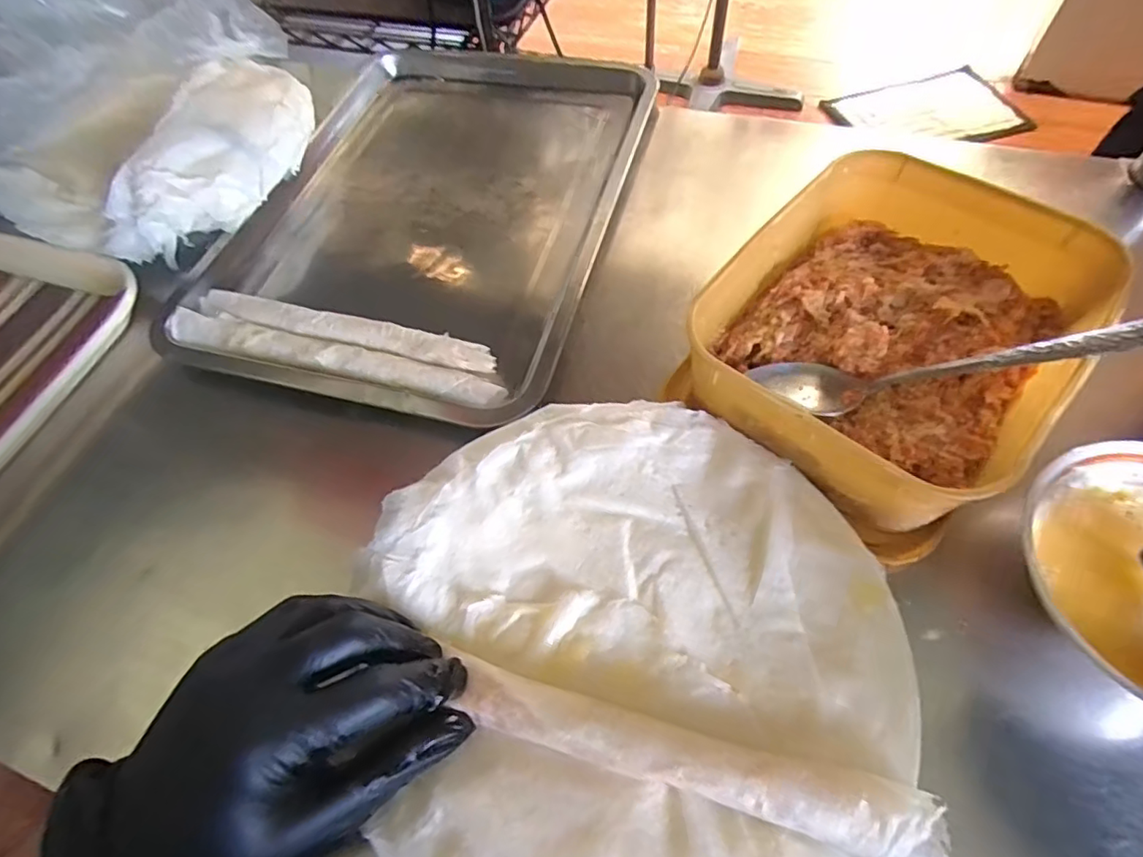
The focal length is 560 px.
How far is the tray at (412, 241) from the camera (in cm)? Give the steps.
Edge pixels: (153, 345), (652, 74)
Actual size ≈ 46.3 cm
Size in the image = √((652 − 153)² + (345 − 74)²) = 568 px
Depth = focal length × actual size / size in the image = 560 × 46.3 / 568 = 45.6 cm
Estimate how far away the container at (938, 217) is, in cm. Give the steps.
Edge pixels: (1084, 219), (875, 526)
Actual size ≈ 20.0 cm
Size in the image = √((1084 − 875)² + (526 − 219)²) = 371 px
Depth = focal length × actual size / size in the image = 560 × 20.0 / 371 = 30.2 cm
